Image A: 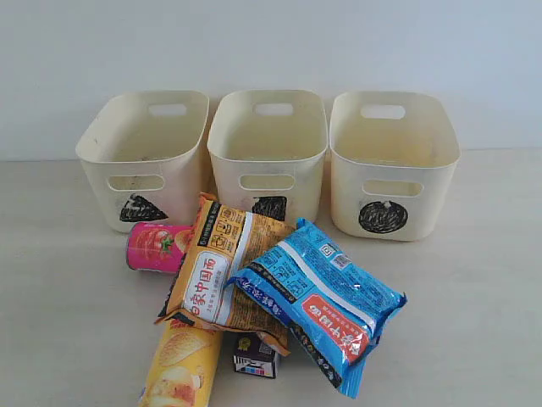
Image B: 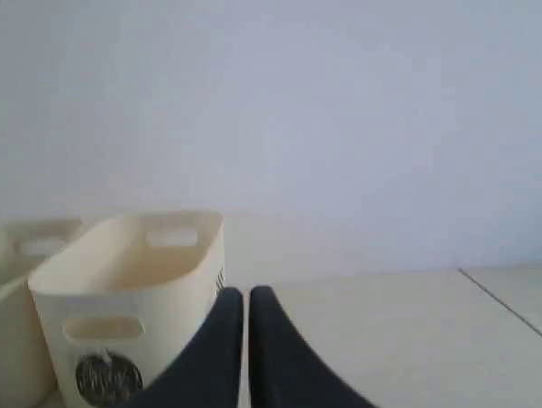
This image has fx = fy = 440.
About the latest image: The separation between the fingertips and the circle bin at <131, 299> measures 31.2 cm.
